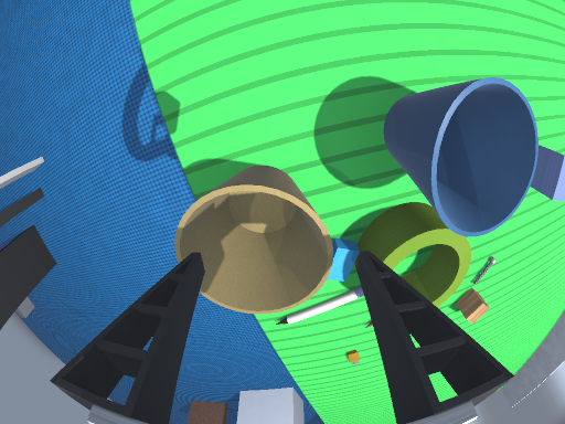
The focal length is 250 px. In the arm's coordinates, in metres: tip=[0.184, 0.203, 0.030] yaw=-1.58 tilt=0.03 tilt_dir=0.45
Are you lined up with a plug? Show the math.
Plug: pixel (353, 357)
Going straight down, the gripper lands at: (281, 187)
Gap right in the image: about 0.102 m
Gap up in the image: about -0.252 m
Image right, in the arm's axes = (cos(yaw), sin(yaw)) = (cos(-1.58), sin(-1.58)) = (-0.009, -1.000)
Image up, in the arm's axes = (-sin(yaw), cos(yaw)) = (1.000, -0.009)
Move = gap right * image right + gap up * image up = 0.102 * (-0.009, -1.000) + (-0.252) * (1.000, -0.009) = (-0.253, -0.100) m
Goal = tip + move = (0.184, 0.203) + (-0.253, -0.100) = (-0.069, 0.103) m
Length of the move = sqrt((-0.253)^2 + (-0.100)^2) = 0.272 m
Lined up (within 0.02 m)? 0.272 >= 0.02, so no
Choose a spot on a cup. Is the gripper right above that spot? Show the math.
Cup: pixel (257, 243)
Going straight down, the gripper lands at: (281, 187)
Gap right in the image: about -0.020 m
Gap up in the image: about -0.043 m
Image right, in the arm's axes = (cos(yaw), sin(yaw)) = (cos(-1.58), sin(-1.58)) = (-0.009, -1.000)
Image up, in the arm's axes = (-sin(yaw), cos(yaw)) = (1.000, -0.009)
Move = gap right * image right + gap up * image up = -0.020 * (-0.009, -1.000) + (-0.043) * (1.000, -0.009) = (-0.043, 0.020) m
Goal = tip + move = (0.184, 0.203) + (-0.043, 0.020) = (0.141, 0.223) m
Length of the move = sqrt((-0.043)^2 + 0.020^2) = 0.047 m
Lined up (within 0.02 m)? 0.047 >= 0.02, so no
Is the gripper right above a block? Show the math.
Block: pixel (343, 258)
Going straight down, the gripper lands at: (281, 187)
Gap right in the image: about 0.054 m
Gap up in the image: about -0.062 m
Image right, in the arm's axes = (cos(yaw), sin(yaw)) = (cos(-1.58), sin(-1.58)) = (-0.009, -1.000)
Image up, in the arm's axes = (-sin(yaw), cos(yaw)) = (1.000, -0.009)
Move = gap right * image right + gap up * image up = 0.054 * (-0.009, -1.000) + (-0.062) * (1.000, -0.009) = (-0.062, -0.053) m
Goal = tip + move = (0.184, 0.203) + (-0.062, -0.053) = (0.122, 0.150) m
Length of the move = sqrt((-0.062)^2 + (-0.053)^2) = 0.082 m
Lined up (within 0.02 m)? 0.082 >= 0.02, so no
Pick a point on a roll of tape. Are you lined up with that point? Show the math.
Roll of tape: pixel (413, 234)
Going straight down, the gripper lands at: (281, 187)
Gap right in the image: about 0.096 m
Gap up in the image: about -0.019 m
Image right, in the arm's axes = (cos(yaw), sin(yaw)) = (cos(-1.58), sin(-1.58)) = (-0.009, -1.000)
Image up, in the arm's axes = (-sin(yaw), cos(yaw)) = (1.000, -0.009)
Move = gap right * image right + gap up * image up = 0.096 * (-0.009, -1.000) + (-0.019) * (1.000, -0.009) = (-0.020, -0.096) m
Goal = tip + move = (0.184, 0.203) + (-0.020, -0.096) = (0.164, 0.107) m
Length of the move = sqrt((-0.020)^2 + (-0.096)^2) = 0.098 m
Lined up (within 0.02 m)? 0.098 >= 0.02, so no
